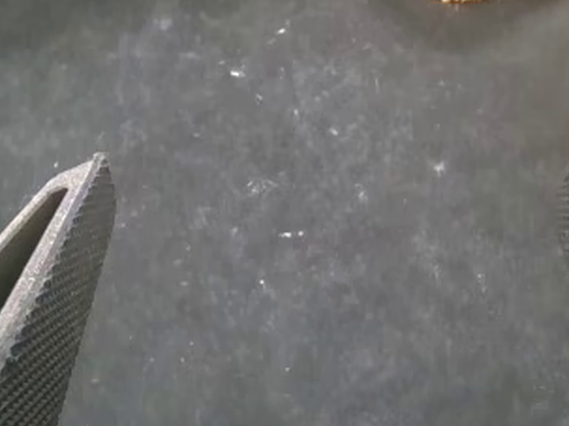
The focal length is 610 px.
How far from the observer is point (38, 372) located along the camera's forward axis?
0.091 meters

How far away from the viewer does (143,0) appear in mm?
353

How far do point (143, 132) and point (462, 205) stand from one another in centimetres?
15.7

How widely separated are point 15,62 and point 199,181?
0.143m

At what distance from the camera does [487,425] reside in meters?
0.219

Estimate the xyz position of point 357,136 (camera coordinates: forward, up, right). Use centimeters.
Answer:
(28.8, 3.6, 3.5)

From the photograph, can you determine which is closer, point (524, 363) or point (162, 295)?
point (524, 363)

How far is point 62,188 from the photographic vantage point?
4.44 inches

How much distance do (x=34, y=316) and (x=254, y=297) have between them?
0.548 feet

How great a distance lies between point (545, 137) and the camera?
0.903 ft

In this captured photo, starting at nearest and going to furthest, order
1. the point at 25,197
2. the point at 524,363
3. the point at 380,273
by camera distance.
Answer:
the point at 524,363
the point at 380,273
the point at 25,197

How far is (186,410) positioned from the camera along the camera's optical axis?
23.5cm

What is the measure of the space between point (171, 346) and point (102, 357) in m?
0.029

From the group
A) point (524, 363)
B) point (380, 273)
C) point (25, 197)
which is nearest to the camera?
point (524, 363)

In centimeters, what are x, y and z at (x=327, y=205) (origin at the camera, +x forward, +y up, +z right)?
(27.2, 0.3, 1.9)

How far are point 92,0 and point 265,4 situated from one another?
0.344 ft

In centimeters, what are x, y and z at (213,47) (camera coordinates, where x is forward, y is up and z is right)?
(32.7, 8.9, -3.8)

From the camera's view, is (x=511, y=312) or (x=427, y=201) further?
(x=427, y=201)

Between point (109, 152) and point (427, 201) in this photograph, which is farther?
point (109, 152)

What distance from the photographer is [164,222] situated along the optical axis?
0.277 m

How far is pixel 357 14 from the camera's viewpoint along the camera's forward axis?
0.326 metres

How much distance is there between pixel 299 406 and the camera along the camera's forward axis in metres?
0.230

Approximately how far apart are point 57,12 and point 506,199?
27.3 centimetres
